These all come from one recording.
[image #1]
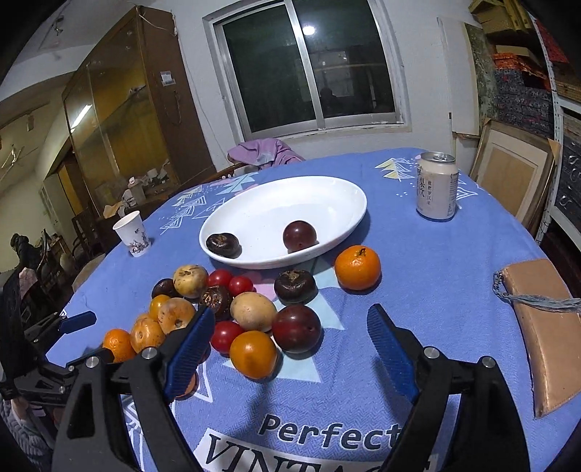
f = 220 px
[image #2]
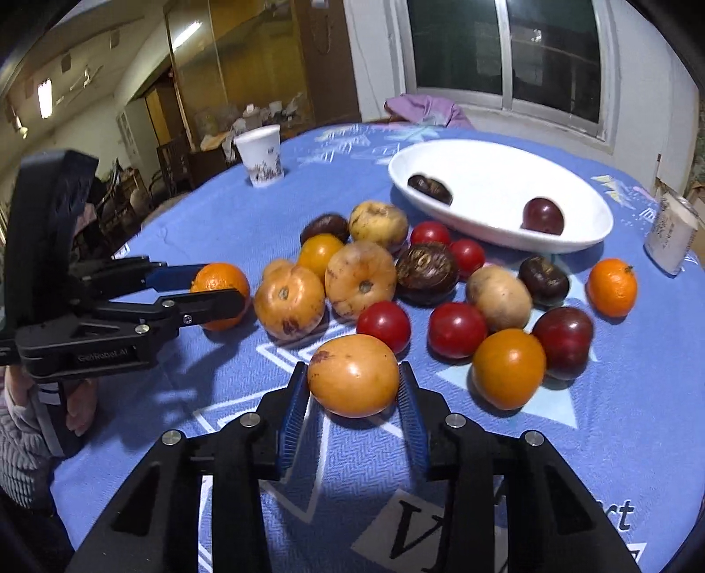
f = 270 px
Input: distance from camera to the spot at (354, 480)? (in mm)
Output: 104 millimetres.
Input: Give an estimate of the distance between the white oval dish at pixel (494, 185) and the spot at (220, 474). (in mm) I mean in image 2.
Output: 351 millimetres.
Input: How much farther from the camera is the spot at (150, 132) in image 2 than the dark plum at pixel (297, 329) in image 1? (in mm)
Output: 2491 millimetres.
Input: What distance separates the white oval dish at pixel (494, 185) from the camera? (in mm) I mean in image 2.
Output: 275 millimetres.
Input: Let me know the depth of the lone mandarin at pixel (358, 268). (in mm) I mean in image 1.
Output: 198 millimetres.
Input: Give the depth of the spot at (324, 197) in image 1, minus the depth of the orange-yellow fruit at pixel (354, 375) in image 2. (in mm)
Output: 275 millimetres.
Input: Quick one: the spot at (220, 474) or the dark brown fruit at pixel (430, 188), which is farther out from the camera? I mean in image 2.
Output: The dark brown fruit at pixel (430, 188).
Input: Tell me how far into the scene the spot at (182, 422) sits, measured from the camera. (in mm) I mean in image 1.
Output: 127 millimetres.
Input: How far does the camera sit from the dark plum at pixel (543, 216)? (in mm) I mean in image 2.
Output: 172 millimetres.
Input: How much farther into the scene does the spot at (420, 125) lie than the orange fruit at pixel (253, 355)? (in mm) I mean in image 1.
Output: 915 millimetres.
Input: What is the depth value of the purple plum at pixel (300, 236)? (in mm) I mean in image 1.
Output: 254 millimetres.
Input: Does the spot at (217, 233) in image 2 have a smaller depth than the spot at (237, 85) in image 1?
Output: Yes.
